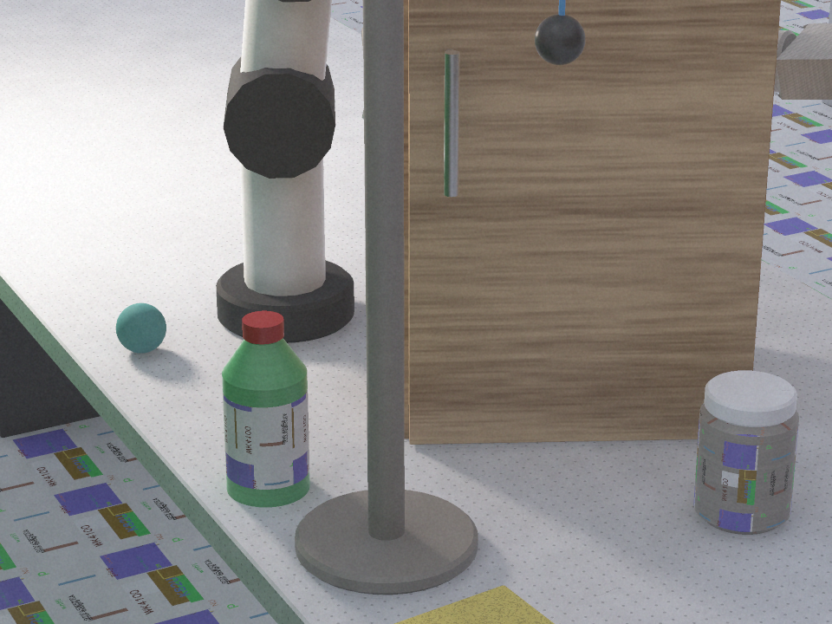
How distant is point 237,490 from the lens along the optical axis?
1.51 m

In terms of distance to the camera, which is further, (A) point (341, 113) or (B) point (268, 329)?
(A) point (341, 113)

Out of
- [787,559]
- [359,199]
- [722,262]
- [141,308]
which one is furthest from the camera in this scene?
[359,199]

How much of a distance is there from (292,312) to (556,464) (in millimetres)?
307

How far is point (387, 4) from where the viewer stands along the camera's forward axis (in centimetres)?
127.6

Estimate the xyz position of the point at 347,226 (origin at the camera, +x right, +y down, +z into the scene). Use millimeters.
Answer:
(-68, -84, 2014)

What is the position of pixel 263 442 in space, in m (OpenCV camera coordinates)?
(-0.111, 0.094, 1.481)

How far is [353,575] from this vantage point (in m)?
1.39

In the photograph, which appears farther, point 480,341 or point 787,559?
point 480,341

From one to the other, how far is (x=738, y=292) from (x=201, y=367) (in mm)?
463

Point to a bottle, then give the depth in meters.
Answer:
(265, 417), 1.473 meters

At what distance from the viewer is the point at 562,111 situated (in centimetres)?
148.3

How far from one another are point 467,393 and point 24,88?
103.5 centimetres

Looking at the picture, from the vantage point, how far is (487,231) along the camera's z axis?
151.9 centimetres

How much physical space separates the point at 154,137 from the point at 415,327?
2.602ft

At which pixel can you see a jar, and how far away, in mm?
(746, 452), 1434 mm

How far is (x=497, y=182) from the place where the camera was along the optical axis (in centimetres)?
150.3

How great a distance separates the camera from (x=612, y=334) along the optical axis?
5.108 ft

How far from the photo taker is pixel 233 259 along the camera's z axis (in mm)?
1937
